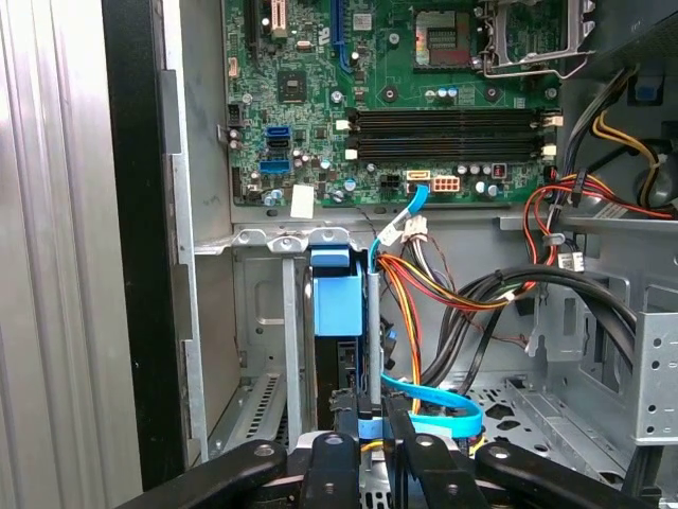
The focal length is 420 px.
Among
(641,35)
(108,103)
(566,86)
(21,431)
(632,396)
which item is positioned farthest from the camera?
(21,431)

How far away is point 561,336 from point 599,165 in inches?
5.48

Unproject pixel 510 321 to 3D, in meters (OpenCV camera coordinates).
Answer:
(0.141, 0.051, 0.344)

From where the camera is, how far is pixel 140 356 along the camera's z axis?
17.0 cm

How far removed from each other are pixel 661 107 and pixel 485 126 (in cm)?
14.1

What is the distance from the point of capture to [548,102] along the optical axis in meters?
0.31

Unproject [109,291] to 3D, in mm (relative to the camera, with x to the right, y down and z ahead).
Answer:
(-190, 26, 345)

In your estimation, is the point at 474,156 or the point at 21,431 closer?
the point at 474,156

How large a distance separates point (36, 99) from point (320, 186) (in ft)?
0.77

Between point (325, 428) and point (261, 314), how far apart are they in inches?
6.42

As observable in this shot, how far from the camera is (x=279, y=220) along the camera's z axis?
1.076 feet

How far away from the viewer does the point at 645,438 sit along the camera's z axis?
0.608 feet

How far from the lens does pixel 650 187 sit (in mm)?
286

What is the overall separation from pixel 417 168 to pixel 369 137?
43 mm

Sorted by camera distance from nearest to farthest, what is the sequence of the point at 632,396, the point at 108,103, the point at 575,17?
the point at 108,103, the point at 632,396, the point at 575,17

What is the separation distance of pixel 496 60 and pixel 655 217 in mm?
154

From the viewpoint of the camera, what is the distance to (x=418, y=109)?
1.007ft

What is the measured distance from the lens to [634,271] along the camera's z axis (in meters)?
0.23

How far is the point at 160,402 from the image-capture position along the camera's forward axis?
0.565 feet

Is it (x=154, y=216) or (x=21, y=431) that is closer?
(x=154, y=216)

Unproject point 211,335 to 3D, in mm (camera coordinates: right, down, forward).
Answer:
(-82, 49, 269)

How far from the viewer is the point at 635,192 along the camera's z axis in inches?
12.84
